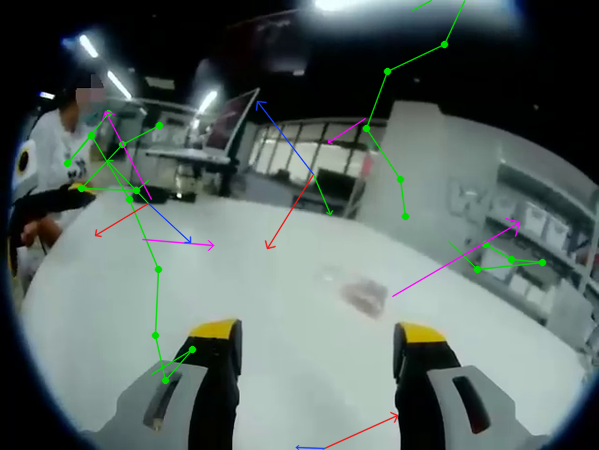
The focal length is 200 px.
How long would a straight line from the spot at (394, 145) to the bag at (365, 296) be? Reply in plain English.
Roughly 105.0 inches.
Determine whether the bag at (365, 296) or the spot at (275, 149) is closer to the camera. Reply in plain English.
The bag at (365, 296) is in front.
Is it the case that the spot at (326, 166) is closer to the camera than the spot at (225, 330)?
no
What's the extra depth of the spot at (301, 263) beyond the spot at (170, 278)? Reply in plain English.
The spot at (301, 263) is 7.1 inches farther back.
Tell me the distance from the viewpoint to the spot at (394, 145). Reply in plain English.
It's about 94.3 inches away.
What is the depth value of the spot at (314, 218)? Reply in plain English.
Somewhere near 33.6 inches.
